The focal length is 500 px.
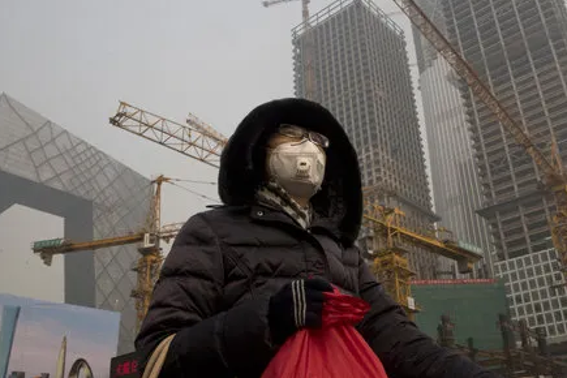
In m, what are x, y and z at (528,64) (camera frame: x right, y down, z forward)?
(34.06, -17.29, 68.41)

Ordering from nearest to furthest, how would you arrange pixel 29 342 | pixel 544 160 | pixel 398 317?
pixel 398 317 < pixel 29 342 < pixel 544 160

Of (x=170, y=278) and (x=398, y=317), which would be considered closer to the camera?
(x=170, y=278)

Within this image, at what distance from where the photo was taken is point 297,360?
46.8 inches

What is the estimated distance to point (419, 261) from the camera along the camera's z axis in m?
78.2

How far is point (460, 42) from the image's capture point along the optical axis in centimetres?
7728

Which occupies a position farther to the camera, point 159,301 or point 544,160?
point 544,160

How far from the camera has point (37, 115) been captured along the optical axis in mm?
60174

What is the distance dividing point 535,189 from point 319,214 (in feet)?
231

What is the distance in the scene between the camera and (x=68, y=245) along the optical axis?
36.2m

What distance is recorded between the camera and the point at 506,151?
6883cm

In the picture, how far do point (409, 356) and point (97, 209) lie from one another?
63241 mm

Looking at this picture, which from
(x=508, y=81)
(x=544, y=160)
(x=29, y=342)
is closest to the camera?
(x=29, y=342)

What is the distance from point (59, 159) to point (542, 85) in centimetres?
6294

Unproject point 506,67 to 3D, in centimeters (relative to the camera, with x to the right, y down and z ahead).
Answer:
(3193, -1745, 7057)

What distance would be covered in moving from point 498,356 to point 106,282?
4536 cm

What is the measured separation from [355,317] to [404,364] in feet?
1.47

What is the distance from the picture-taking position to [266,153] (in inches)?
80.2

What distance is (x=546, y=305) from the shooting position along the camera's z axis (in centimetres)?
5903

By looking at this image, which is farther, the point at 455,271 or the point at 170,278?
the point at 455,271

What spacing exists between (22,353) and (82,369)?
2715 mm

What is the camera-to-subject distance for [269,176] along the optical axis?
6.55 feet

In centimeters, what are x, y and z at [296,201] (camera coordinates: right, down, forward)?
(5, 5, 201)
